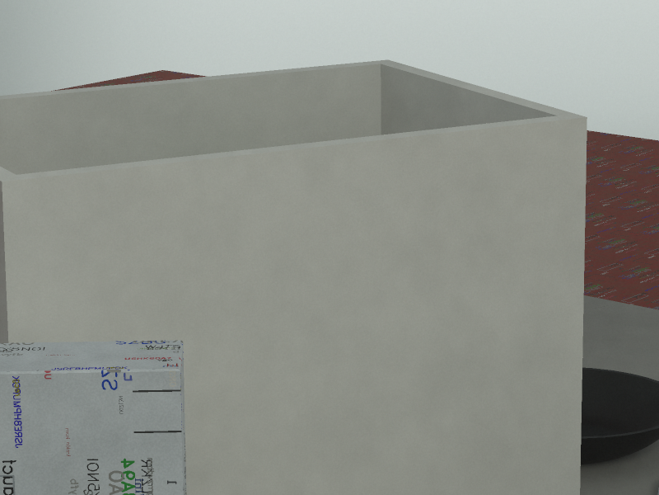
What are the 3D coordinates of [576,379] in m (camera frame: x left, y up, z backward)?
(-0.123, -0.066, -1.174)

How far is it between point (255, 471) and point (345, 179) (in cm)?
14.3

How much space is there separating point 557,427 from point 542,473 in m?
0.024

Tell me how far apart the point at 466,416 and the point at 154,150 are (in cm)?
23.2

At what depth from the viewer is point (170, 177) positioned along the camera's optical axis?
3.432 ft

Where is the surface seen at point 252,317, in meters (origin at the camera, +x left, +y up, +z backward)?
(0.035, -0.032, -1.080)

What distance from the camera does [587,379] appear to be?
4.580 feet

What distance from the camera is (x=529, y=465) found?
3.843 feet

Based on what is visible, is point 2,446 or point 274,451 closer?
point 2,446

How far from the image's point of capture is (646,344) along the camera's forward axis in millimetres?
1546

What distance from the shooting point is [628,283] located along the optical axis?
16.206 ft

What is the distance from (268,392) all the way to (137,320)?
78mm

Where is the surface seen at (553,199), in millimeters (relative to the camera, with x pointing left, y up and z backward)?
(-109, 23, -1145)

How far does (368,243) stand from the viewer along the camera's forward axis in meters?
1.101

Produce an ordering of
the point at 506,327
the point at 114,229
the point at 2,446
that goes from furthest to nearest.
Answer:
1. the point at 506,327
2. the point at 114,229
3. the point at 2,446

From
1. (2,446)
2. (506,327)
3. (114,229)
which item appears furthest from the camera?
(506,327)

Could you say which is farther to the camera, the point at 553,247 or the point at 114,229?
the point at 553,247

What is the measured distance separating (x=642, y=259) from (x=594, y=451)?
3.892m

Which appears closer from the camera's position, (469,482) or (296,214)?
(296,214)

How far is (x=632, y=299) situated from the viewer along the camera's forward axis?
481.7cm

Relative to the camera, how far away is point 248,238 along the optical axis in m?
1.071

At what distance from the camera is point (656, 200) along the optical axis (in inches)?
224.75

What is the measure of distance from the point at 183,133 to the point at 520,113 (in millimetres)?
190
